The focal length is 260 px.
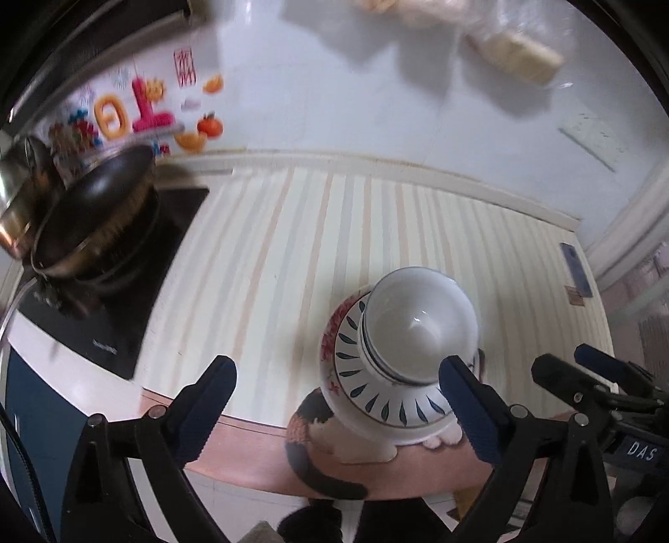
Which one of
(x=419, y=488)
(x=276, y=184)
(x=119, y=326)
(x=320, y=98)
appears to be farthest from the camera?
(x=276, y=184)

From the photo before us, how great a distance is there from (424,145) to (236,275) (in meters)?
0.42

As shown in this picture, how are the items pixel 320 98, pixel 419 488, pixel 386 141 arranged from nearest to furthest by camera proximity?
pixel 419 488 < pixel 320 98 < pixel 386 141

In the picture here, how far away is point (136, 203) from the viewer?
0.28 metres

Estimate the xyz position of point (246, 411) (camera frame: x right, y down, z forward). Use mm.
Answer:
(-112, 159, 277)

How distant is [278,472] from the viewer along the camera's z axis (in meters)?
0.24

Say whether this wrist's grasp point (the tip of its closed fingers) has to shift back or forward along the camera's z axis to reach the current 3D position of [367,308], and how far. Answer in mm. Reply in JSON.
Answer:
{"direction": "forward", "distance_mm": 91}

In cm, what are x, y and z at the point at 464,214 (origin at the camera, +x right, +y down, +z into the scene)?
(26.6, -14.5, 47.5)

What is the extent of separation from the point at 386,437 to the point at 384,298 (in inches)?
5.92

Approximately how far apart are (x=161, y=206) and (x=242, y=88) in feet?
0.96

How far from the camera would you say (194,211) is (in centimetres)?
43.2

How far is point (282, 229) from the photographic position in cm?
42.0

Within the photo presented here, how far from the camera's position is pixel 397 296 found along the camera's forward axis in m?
0.25

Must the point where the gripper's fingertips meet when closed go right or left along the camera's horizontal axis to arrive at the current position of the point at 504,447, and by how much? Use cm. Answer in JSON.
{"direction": "right", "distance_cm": 5.4}

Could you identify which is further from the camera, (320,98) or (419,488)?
(320,98)

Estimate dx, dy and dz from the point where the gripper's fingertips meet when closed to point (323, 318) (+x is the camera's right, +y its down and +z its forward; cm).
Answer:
(-1.8, 1.3, 21.6)

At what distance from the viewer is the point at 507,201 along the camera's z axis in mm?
491

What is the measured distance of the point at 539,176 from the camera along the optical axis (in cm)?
41.7

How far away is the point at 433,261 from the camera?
408mm

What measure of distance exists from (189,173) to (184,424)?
605 mm

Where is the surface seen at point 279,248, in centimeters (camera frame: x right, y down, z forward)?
(-9.2, -5.6, 39.9)

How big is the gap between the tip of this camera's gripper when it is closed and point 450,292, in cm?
16.7

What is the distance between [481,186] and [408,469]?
1.813 feet

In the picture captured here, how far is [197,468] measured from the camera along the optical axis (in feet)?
0.75

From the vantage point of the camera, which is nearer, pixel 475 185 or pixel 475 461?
pixel 475 461

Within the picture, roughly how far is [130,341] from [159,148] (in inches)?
17.54
